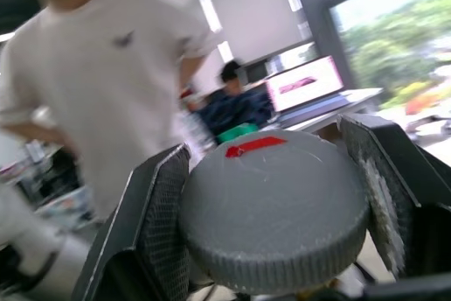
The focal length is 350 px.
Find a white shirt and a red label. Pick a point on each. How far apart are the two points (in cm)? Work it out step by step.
White shirt: pixel (97, 63), depth ~ 95.8 cm
Red label: pixel (237, 150), depth ~ 9.9 cm
Offset in the image plane ~ 42.2 cm
Depth offset = 95.8 - 9.9 = 85.9 cm
Straight-line distance = sqrt(offset in the image plane**2 + depth offset**2) = sqrt(42.2**2 + 85.9**2) = 95.7 cm
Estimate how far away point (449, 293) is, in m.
0.047
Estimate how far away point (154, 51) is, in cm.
101.1
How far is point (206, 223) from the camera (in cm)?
8.0
